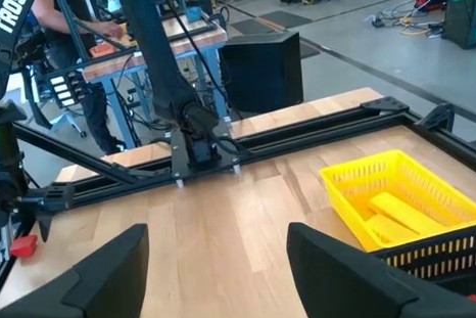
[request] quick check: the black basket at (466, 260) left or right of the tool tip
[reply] Right
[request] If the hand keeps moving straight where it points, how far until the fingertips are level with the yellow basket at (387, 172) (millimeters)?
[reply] 328 mm
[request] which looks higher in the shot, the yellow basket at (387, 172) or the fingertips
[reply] The yellow basket at (387, 172)
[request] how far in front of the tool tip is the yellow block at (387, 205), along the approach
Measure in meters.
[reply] 0.284 m
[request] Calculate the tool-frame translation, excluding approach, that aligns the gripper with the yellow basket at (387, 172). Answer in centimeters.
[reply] 25.7 cm right, 9.0 cm down
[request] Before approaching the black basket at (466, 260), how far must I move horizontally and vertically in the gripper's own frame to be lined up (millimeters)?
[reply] 267 mm right, 135 mm down
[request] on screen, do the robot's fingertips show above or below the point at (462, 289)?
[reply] Above
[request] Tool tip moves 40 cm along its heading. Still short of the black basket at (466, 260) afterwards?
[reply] Nope
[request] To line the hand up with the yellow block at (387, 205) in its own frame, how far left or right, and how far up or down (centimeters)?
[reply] 23.8 cm right, 11.9 cm down
